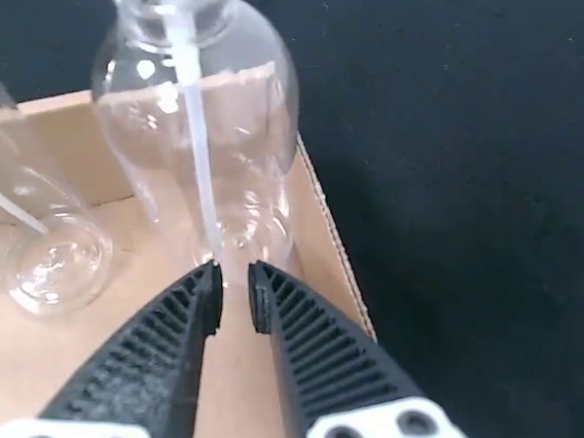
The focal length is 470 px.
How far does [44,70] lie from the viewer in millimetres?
198

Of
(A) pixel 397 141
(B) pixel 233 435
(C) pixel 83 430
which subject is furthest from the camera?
(A) pixel 397 141

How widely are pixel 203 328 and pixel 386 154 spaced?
102mm

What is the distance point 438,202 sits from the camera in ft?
0.554

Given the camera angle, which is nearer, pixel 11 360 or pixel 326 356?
pixel 326 356

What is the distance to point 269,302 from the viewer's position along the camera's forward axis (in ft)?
0.364

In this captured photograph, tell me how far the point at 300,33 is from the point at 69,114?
0.111m

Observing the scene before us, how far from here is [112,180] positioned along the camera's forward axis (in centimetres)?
16.0

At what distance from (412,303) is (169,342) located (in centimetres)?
8.6

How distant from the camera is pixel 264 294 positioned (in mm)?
114

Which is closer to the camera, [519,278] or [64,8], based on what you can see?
[519,278]

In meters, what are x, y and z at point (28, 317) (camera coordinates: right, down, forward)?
(-0.086, 0.032, 0.150)

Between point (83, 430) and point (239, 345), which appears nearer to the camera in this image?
point (83, 430)

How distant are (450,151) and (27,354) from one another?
16.2 centimetres

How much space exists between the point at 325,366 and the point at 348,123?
0.375 ft

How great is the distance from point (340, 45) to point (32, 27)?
5.51 inches

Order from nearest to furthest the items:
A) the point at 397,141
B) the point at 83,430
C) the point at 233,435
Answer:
the point at 83,430
the point at 233,435
the point at 397,141

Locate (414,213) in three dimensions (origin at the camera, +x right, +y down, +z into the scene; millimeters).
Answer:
(43, -2, 167)

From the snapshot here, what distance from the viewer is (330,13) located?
209 millimetres

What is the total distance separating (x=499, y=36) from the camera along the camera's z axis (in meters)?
0.203

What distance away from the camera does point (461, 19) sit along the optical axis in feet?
0.680

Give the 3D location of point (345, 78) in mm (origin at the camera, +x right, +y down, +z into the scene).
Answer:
(22, -58, 193)

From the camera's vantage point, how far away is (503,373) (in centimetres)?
14.5
